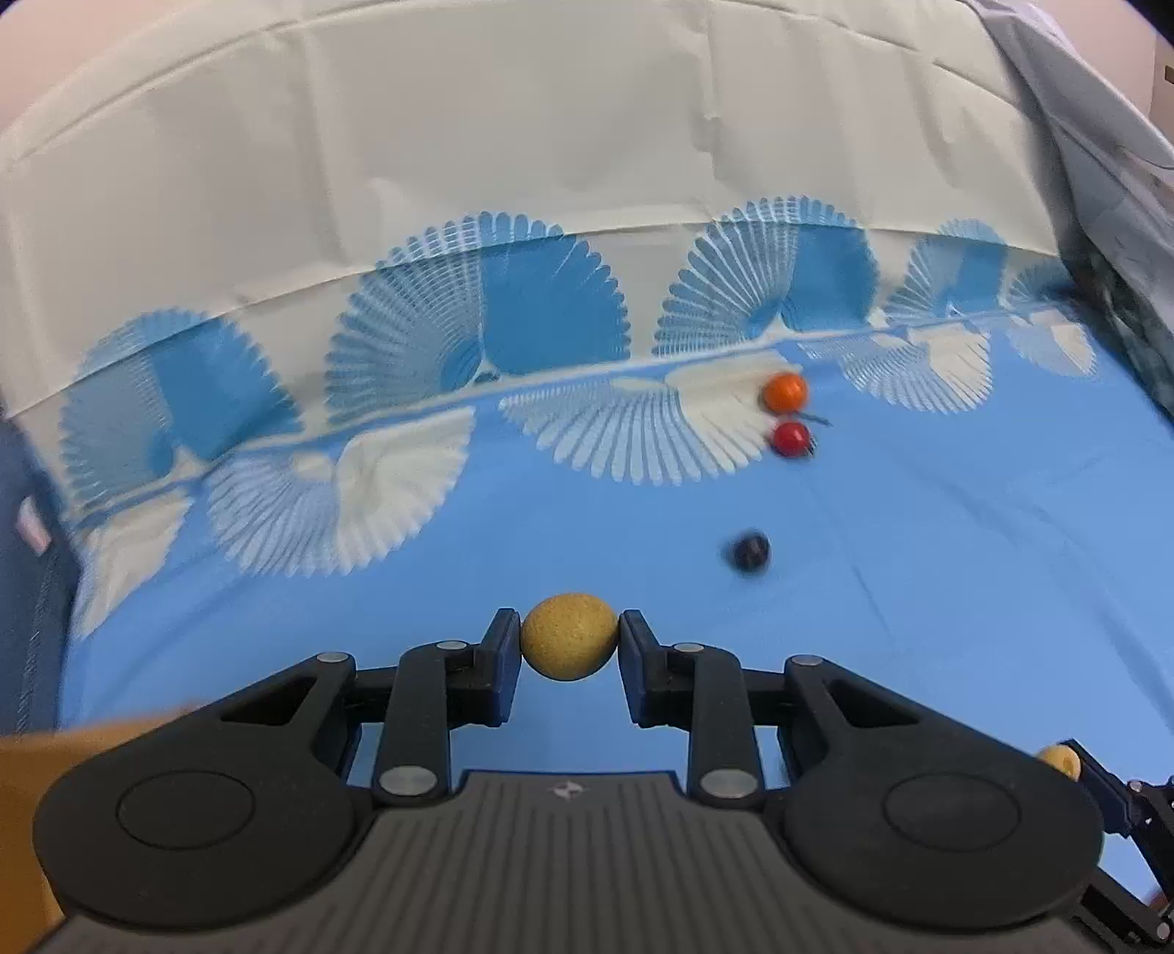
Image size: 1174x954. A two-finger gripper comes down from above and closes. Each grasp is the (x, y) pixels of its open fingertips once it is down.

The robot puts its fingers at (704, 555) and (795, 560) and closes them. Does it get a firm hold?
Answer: Yes

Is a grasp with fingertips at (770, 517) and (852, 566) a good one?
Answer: No

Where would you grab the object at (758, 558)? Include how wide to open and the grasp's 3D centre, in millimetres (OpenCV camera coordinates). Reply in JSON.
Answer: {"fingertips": [[708, 530], [795, 580]], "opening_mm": 72, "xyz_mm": [123, 45, 361]}

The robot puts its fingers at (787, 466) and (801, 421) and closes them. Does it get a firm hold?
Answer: Yes

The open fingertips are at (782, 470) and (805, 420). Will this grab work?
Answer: Yes

